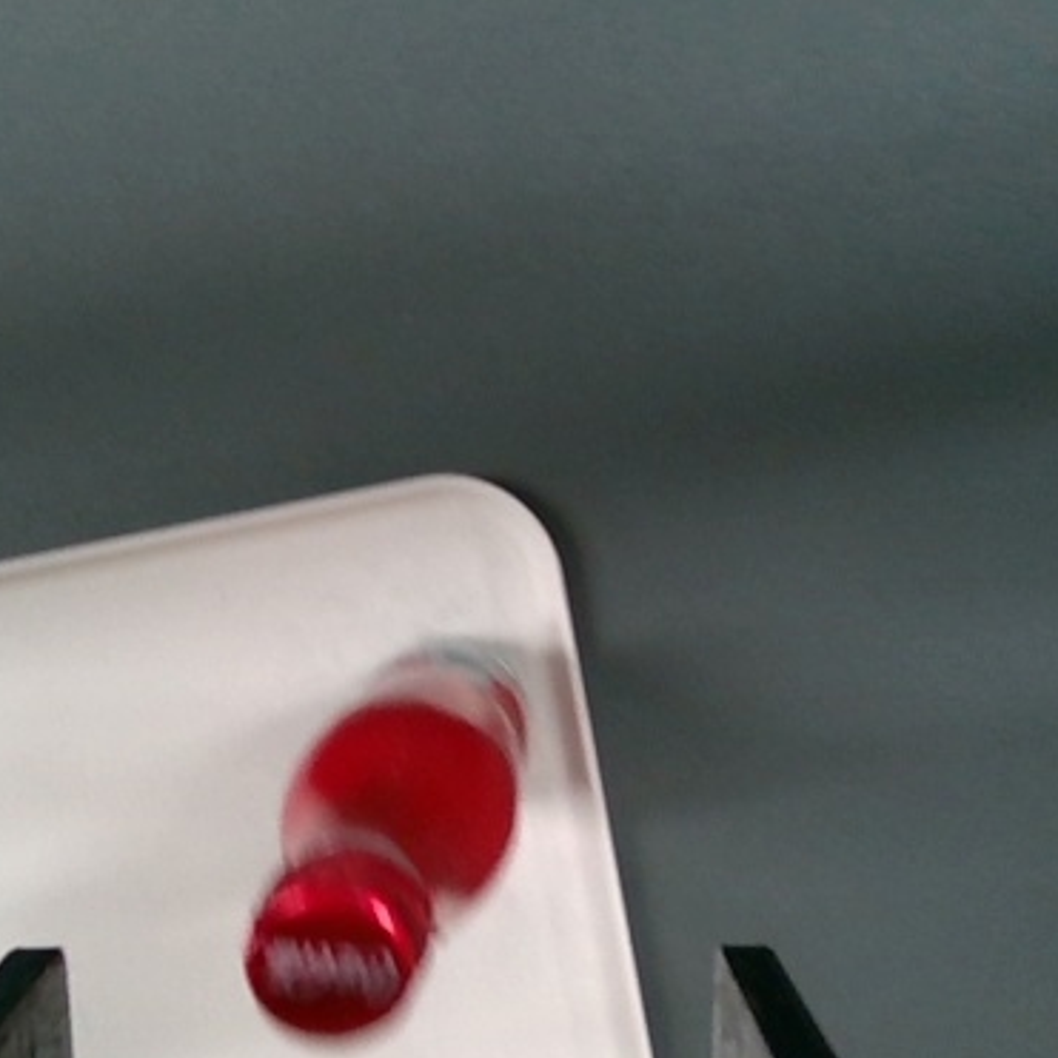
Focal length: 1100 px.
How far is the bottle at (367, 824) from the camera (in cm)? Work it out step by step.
True size ≈ 4.2 cm
Edge pixels: (298, 773), (465, 897)
Size in pixels = sqrt((465 - 298)^2 + (897 - 773)^2) = 208 px
Depth = focal length * true size / size in pixels = 1100 * 4.2 / 208 = 22.2 cm
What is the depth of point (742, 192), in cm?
32.7
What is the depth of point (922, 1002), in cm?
34.0
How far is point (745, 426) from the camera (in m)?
0.332
